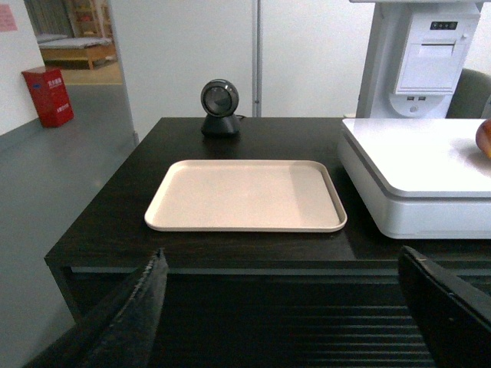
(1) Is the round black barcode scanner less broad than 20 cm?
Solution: Yes.
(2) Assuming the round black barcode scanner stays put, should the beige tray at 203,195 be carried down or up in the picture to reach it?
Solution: Up.
